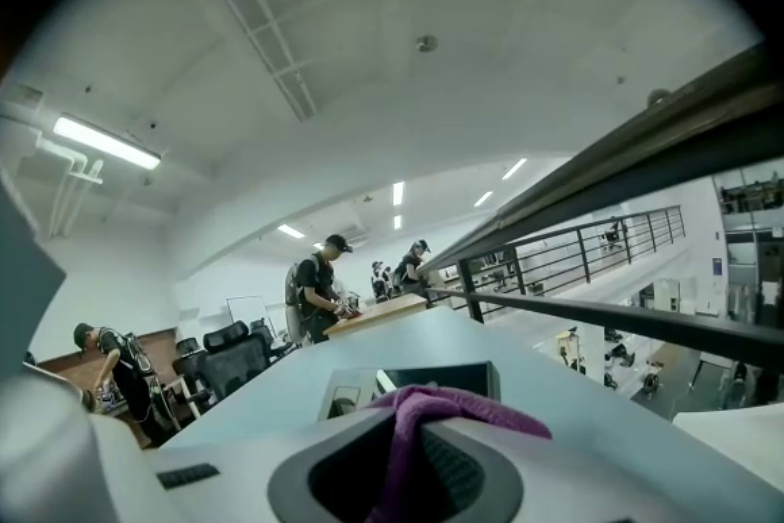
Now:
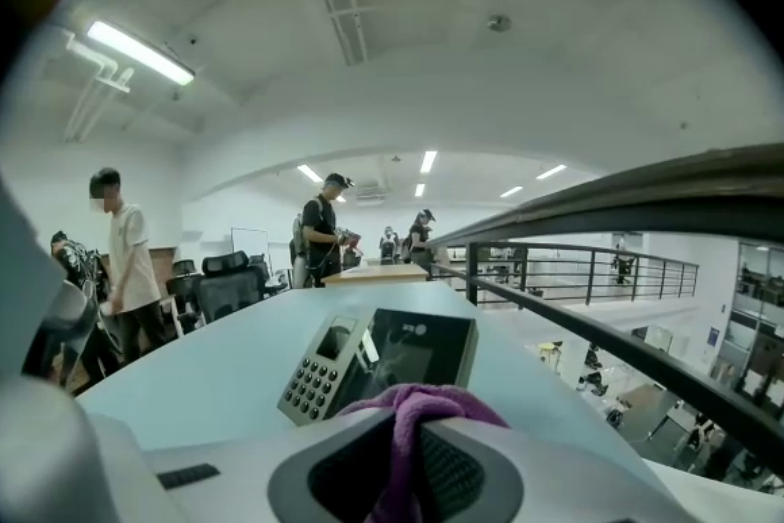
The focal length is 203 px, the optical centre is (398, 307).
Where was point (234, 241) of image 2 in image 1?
[232, 311]
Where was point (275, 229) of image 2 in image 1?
[269, 291]
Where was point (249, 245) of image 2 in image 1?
[247, 312]
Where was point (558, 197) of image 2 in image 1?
[534, 192]
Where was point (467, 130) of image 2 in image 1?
[425, 154]
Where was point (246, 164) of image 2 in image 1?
[228, 235]
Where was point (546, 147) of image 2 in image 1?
[501, 147]
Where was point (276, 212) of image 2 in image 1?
[267, 275]
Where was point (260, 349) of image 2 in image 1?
[273, 423]
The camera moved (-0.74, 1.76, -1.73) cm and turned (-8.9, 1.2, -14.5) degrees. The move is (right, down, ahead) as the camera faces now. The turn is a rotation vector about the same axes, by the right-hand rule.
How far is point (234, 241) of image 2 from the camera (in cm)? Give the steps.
Match in image 1: (232, 311)
Lens distortion: too large to triangulate
Depth ≈ 319.1 cm
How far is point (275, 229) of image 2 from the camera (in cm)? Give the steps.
Match in image 1: (269, 291)
Lens distortion: too large to triangulate
Depth ≈ 451.0 cm
